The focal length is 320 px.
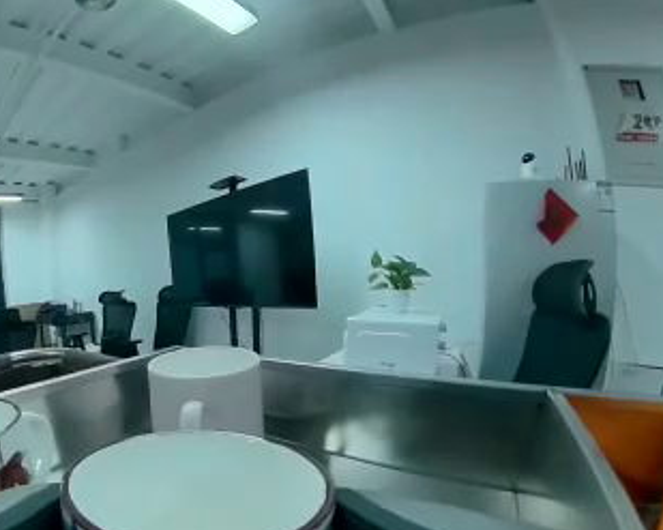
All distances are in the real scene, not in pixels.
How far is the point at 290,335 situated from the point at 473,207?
1.373m

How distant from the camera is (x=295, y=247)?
5.338 ft

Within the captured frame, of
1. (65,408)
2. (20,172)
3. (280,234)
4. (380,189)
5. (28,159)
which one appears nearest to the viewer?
(65,408)

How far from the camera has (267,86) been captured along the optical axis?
7.628 feet

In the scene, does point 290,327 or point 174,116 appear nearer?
point 290,327

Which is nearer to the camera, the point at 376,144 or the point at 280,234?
the point at 280,234

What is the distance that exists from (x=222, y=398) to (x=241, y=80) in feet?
9.052

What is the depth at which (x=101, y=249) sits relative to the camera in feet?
10.407

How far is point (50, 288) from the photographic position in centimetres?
353.0

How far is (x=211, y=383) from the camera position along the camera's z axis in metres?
0.181

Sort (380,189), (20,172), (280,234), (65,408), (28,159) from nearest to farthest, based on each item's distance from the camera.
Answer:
1. (65,408)
2. (280,234)
3. (380,189)
4. (28,159)
5. (20,172)

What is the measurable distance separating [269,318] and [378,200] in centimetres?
108.1

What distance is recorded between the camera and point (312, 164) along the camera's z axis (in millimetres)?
2202

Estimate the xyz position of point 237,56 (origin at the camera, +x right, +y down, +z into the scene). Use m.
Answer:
(-0.590, -1.614, 2.292)

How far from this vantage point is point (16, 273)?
120.83 inches

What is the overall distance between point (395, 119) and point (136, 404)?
2.099 metres

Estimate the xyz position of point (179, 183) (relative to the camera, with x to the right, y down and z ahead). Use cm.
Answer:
(-128.6, -77.5, 266.6)

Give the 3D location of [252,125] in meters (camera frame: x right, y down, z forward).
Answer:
(-0.532, -1.063, 2.378)

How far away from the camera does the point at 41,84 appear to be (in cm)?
176.1

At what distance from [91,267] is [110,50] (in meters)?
2.643

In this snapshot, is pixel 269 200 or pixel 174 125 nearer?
pixel 269 200

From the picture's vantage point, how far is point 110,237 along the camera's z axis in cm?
310.2

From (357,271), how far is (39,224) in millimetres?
4526
